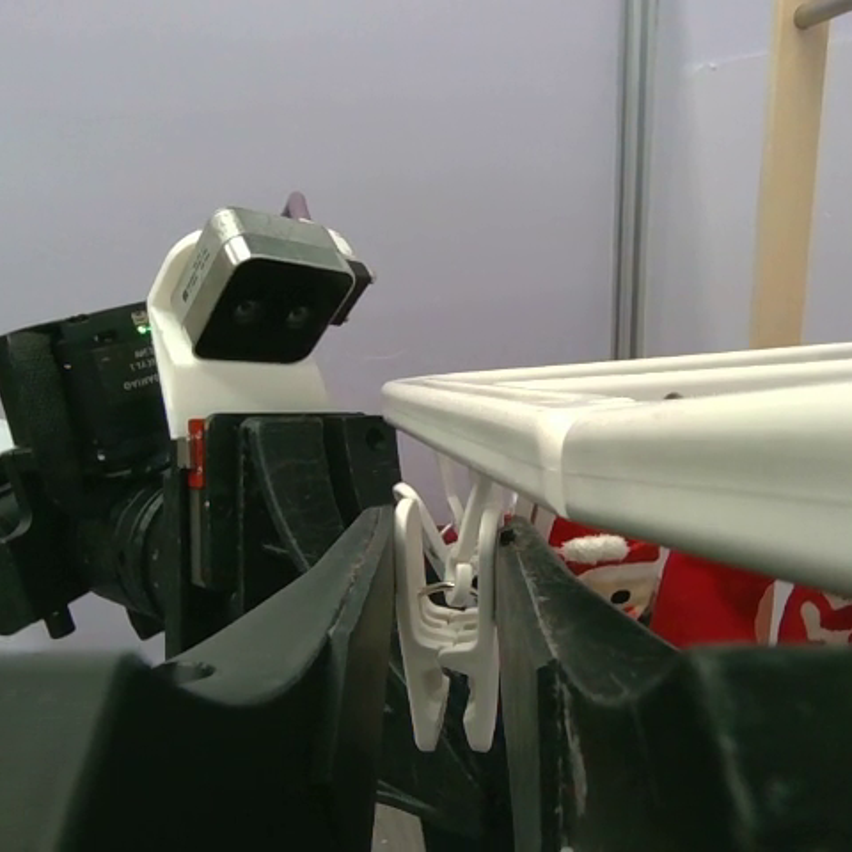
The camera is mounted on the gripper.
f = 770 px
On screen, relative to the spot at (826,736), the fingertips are higher.
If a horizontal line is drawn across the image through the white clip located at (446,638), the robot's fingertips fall above it.
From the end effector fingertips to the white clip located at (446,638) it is 2.1 centimetres.
